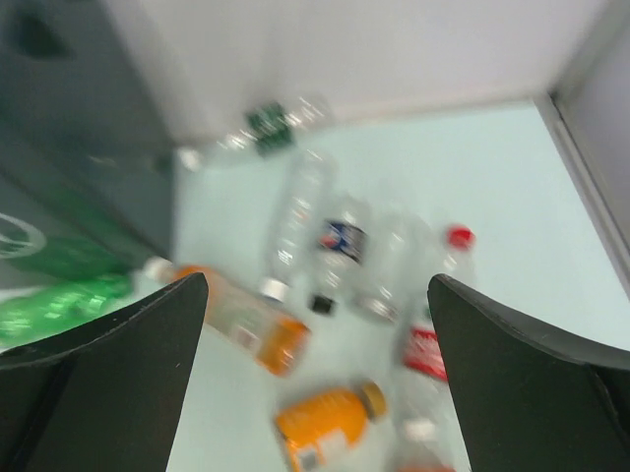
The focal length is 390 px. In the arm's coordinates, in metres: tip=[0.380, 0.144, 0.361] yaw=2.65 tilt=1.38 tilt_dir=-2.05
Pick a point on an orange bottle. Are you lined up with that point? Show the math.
Orange bottle: pixel (318, 428)
Spot straight below the gripper: (348, 389)
Offset right in the picture ≈ -0.028 m
Offset up in the picture ≈ -0.042 m
Picture right, in the arm's axes = (cos(yaw), sin(yaw)) = (cos(2.65), sin(2.65)) = (-0.882, 0.472)
Picture up, in the arm's axes = (-sin(yaw), cos(yaw)) = (-0.472, -0.882)
Move = offset right × picture right + offset up × picture up = -0.028 × (-0.882, 0.472) + (-0.042) × (-0.472, -0.882) = (0.045, 0.024) m
Target = tip + move = (0.380, 0.144) + (0.045, 0.024) = (0.425, 0.168) m
Distance to move = √(0.045² + 0.024²) = 0.051 m
Lined up (within 0.02 m)? 0.051 ≥ 0.02, so no
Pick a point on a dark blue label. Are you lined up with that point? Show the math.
Dark blue label: pixel (345, 238)
Spot straight below the gripper: (348, 389)
Offset right in the picture ≈ 0.004 m
Offset up in the picture ≈ 0.166 m
Picture right, in the arm's axes = (cos(yaw), sin(yaw)) = (cos(2.65), sin(2.65)) = (-0.882, 0.472)
Picture up, in the arm's axes = (-sin(yaw), cos(yaw)) = (-0.472, -0.882)
Move = offset right × picture right + offset up × picture up = 0.004 × (-0.882, 0.472) + 0.166 × (-0.472, -0.882) = (-0.082, -0.145) m
Target = tip + move = (0.380, 0.144) + (-0.082, -0.145) = (0.298, -0.001) m
Distance to move = √((-0.082)² + (-0.145)²) = 0.167 m
Lined up (within 0.02 m)? 0.167 ≥ 0.02, so no
